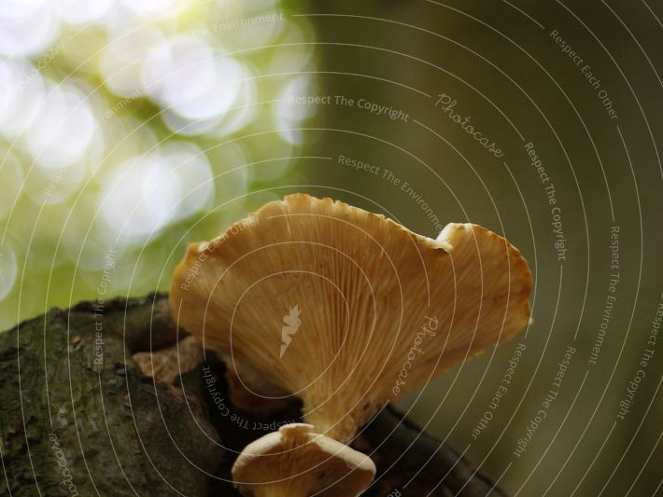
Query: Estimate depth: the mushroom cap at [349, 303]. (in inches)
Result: Roughly 8.3 in.
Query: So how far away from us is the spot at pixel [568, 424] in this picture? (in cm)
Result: The camera is 27.6 cm from the spot at pixel [568, 424].
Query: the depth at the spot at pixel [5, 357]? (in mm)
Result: The camera is 200 mm from the spot at pixel [5, 357].
